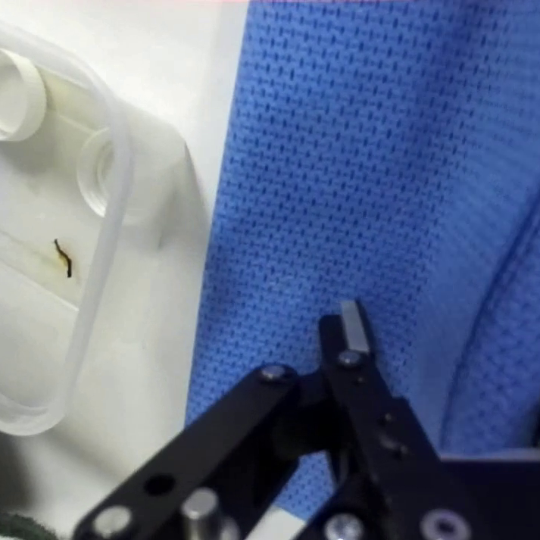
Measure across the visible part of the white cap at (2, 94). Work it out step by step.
True size ≈ 3.2 cm
Edges: (2, 49), (2, 140)
Size in pixels = 140 - 49 = 91 px
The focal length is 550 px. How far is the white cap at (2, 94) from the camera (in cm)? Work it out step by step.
Distance from the camera = focal length * true size / size in pixels = 550 * 3.2 / 91 = 19.3 cm
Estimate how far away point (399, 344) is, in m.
0.171
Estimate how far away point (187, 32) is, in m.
0.184
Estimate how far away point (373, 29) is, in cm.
14.7
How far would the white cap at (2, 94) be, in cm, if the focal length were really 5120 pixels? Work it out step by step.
Distance from the camera = focal length * true size / size in pixels = 5120 * 3.2 / 91 = 180.0 cm
